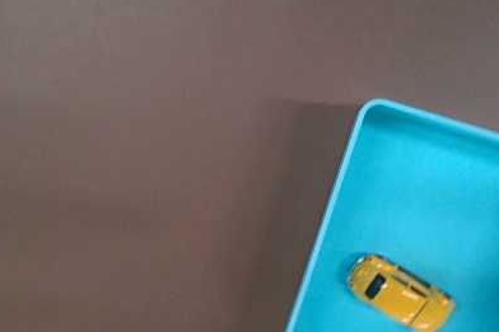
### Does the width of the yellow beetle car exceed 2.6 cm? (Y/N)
Y

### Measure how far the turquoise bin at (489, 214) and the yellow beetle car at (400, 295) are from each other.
Approximately 11.8 cm

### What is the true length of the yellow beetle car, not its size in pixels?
Approximately 10.2 cm

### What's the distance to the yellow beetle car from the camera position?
Approximately 46.7 cm

